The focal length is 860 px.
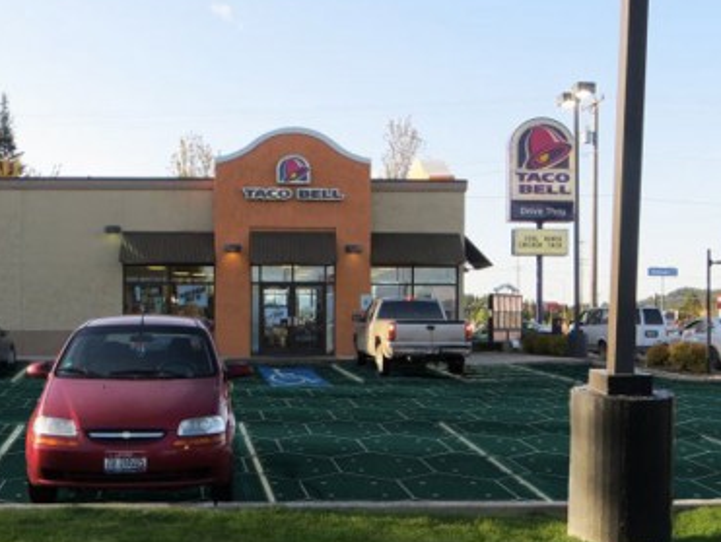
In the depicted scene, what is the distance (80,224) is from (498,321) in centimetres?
1551

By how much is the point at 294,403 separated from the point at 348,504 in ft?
26.3

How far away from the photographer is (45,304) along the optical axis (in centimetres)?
2649

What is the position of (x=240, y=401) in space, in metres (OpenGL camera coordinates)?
(-2.08, -2.25, -14.54)

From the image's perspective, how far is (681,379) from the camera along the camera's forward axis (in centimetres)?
2057

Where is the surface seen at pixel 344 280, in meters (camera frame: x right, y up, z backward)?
(-0.52, -0.33, -27.41)

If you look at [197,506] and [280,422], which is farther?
[280,422]

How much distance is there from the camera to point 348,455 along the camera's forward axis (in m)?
9.94

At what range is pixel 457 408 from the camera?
47.1ft

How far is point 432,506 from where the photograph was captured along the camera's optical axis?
21.8ft

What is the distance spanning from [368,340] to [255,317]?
5.71 m

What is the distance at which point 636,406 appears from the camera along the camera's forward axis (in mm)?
5785

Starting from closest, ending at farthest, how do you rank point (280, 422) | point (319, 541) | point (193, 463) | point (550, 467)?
point (319, 541) < point (193, 463) < point (550, 467) < point (280, 422)

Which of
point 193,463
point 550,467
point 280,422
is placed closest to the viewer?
point 193,463

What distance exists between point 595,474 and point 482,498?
2376 millimetres

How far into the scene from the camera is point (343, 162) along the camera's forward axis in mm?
27641

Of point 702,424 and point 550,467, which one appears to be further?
point 702,424

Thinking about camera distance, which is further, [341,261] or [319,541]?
[341,261]

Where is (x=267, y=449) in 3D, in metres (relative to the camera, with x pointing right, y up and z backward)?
(-1.13, -2.16, -10.20)

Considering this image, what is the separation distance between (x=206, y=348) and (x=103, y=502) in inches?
74.0

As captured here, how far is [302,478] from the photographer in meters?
8.65

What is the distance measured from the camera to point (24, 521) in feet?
18.8

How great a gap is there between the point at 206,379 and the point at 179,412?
778 millimetres
